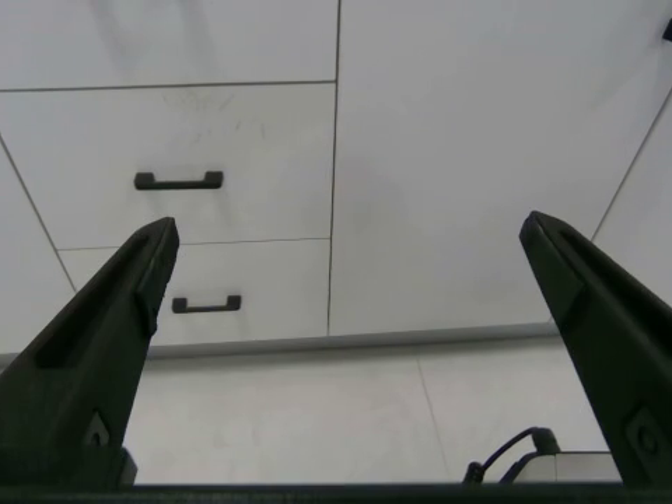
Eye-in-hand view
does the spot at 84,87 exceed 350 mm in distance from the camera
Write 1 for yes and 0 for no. 1
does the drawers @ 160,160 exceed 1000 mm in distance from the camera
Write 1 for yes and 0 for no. 0
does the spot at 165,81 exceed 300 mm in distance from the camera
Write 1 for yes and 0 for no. 1
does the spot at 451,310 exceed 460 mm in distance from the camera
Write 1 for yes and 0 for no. 1
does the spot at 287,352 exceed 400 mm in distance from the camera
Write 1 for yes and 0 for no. 1
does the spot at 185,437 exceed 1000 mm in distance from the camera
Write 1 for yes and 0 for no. 0
